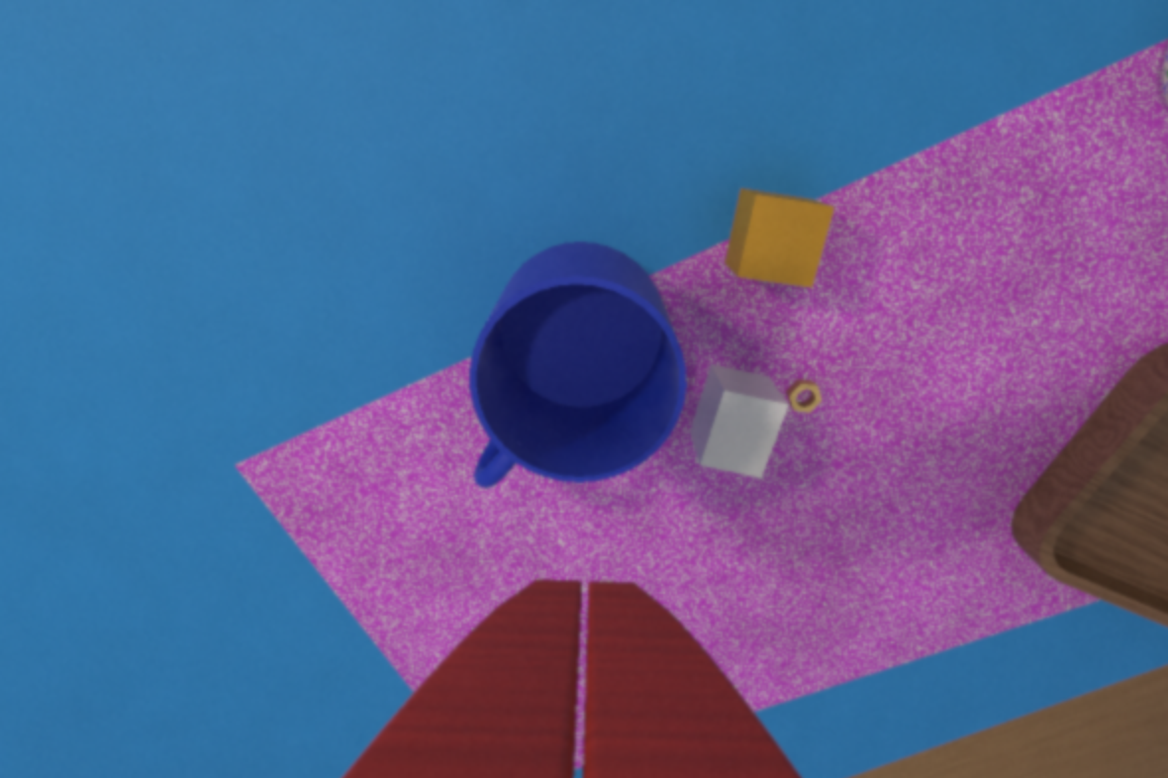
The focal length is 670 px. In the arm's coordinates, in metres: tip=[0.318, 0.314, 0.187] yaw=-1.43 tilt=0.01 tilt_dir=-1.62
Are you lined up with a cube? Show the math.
Cube: pixel (777, 238)
Going straight down, the gripper lands at: (591, 252)
Offset right in the image ≈ 0.084 m
Offset up in the image ≈ 0.014 m
Image right, in the arm's axes = (cos(yaw), sin(yaw)) = (cos(-1.43), sin(-1.43)) = (0.140, -0.990)
Image up, in the arm's axes = (-sin(yaw), cos(yaw)) = (0.990, 0.140)
Move = offset right × image right + offset up × image up = 0.084 × (0.140, -0.990) + 0.014 × (0.990, 0.140) = (0.026, -0.081) m
Goal = tip + move = (0.318, 0.314) + (0.026, -0.081) = (0.344, 0.233) m
Distance to move = √(0.026² + (-0.081)²) = 0.085 m
Lined up (within 0.02 m)? 0.085 ≥ 0.02, so no
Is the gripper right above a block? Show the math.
Block: pixel (737, 420)
Going straight down, the gripper lands at: (591, 252)
Offset right in the image ≈ 0.076 m
Offset up in the image ≈ -0.073 m
Image right, in the arm's axes = (cos(yaw), sin(yaw)) = (cos(-1.43), sin(-1.43)) = (0.140, -0.990)
Image up, in the arm's axes = (-sin(yaw), cos(yaw)) = (0.990, 0.140)
Move = offset right × image right + offset up × image up = 0.076 × (0.140, -0.990) + (-0.073) × (0.990, 0.140) = (-0.062, -0.085) m
Goal = tip + move = (0.318, 0.314) + (-0.062, -0.085) = (0.256, 0.229) m
Distance to move = √((-0.062)² + (-0.085)²) = 0.105 m
Lined up (within 0.02 m)? 0.105 ≥ 0.02, so no
